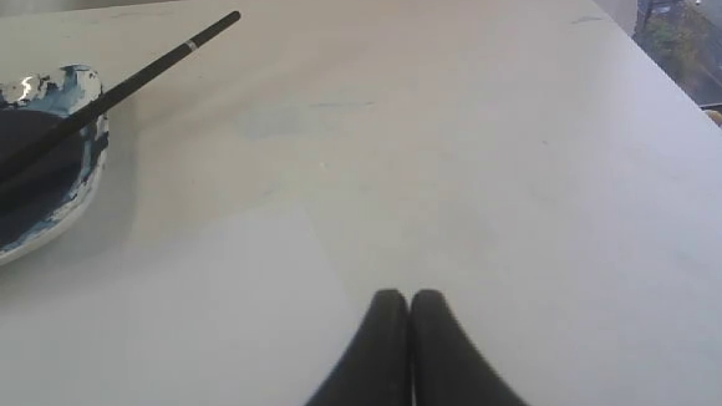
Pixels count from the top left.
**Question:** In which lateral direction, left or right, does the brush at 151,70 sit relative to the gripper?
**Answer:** left

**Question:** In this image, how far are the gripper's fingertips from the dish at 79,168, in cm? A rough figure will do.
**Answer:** 33

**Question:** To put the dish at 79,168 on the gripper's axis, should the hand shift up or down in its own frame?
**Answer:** down

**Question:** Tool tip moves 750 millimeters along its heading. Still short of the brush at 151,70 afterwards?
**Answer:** no

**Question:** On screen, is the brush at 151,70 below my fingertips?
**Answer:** no

